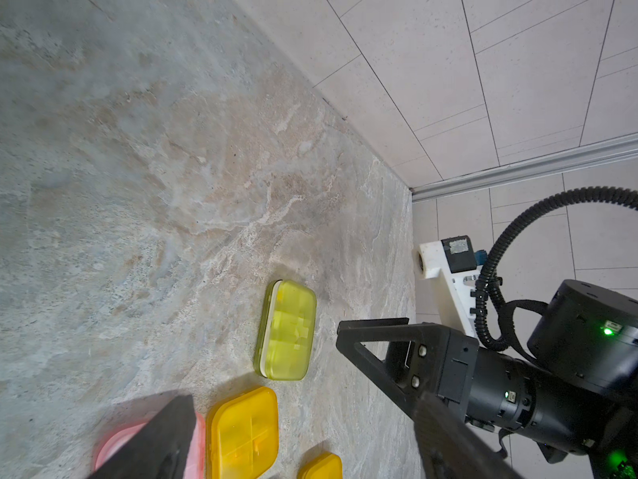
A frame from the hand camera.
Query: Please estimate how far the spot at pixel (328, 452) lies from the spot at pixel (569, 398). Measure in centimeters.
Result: approximately 26.9 cm
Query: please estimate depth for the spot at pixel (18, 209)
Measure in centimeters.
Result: approximately 14.3 cm
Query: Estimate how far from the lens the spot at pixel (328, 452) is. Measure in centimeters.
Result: approximately 34.1 cm
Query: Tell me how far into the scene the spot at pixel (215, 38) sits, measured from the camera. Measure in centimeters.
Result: approximately 27.1 cm
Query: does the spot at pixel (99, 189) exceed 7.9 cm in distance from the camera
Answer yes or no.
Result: yes
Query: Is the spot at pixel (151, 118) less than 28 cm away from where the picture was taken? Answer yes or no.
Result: yes
